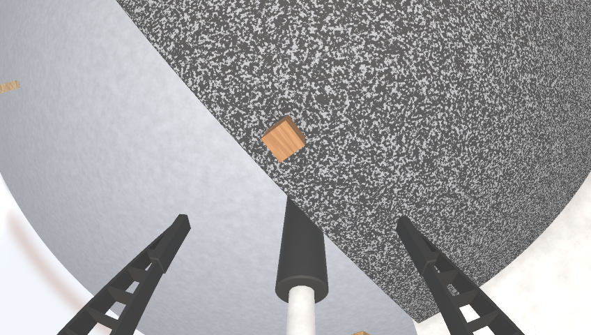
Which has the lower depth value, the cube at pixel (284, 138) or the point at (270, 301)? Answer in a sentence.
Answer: Comparing the cube at pixel (284, 138) with the point at (270, 301), the nearer to the camera is the cube at pixel (284, 138).
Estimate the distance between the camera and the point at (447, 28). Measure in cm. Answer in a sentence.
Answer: The scene depth at the point at (447, 28) is 19.3 cm.
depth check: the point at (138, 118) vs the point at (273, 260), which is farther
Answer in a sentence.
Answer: Given the point at (138, 118) and the point at (273, 260), the farther one from the lens is the point at (273, 260).
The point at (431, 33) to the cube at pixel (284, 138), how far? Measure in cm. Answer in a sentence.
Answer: Between the point at (431, 33) and the cube at pixel (284, 138), the distance is 21.2 cm.
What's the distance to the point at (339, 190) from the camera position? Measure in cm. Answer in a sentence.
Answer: The point at (339, 190) is at a depth of 28.3 cm.
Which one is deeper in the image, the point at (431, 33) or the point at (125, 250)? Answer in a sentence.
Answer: Ranking the point at (125, 250) and the point at (431, 33) by depth, the farther comes out as the point at (125, 250).
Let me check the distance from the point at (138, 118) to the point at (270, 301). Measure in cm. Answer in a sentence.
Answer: Measured in 3D, the distance from the point at (138, 118) to the point at (270, 301) is 172.8 cm.
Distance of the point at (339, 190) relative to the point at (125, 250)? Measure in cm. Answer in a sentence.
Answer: A straight line from the point at (125, 250) to the point at (339, 190) would be 225.3 cm long.
